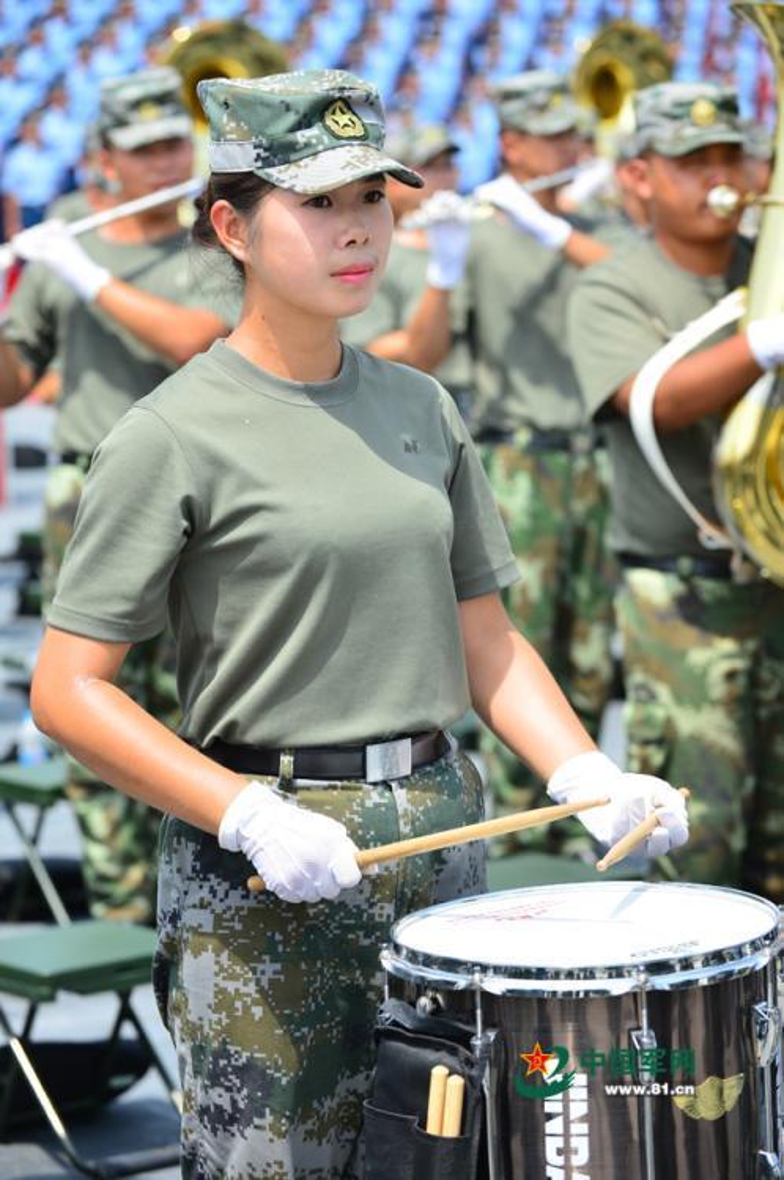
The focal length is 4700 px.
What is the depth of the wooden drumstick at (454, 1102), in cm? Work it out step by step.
Opposite edges: (456, 1074), (450, 1138)
Physical size ~ 6.6 cm
Size in the image = sqrt((456 - 450)**2 + (1138 - 1074)**2) = 64 px
Distance = focal length * physical size / size in the image = 4700 * 6.6 / 64 = 484.7 cm
